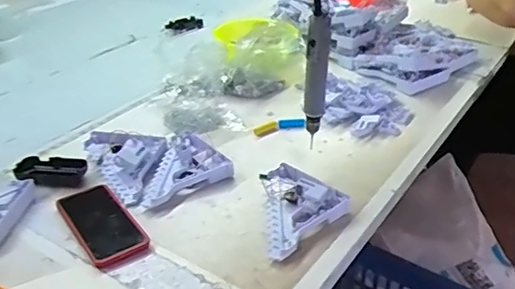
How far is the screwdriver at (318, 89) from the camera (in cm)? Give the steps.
Opposite edges: (322, 13), (311, 148)
Actual size parallel to the image plane ≈ 20.7 cm
Size in the image = √((322 - 311)² + (148 - 13)²) = 135 px
Focal length ≈ 550 px
Depth = focal length · actual size / size in the image = 550 · 20.7 / 135 = 84.3 cm
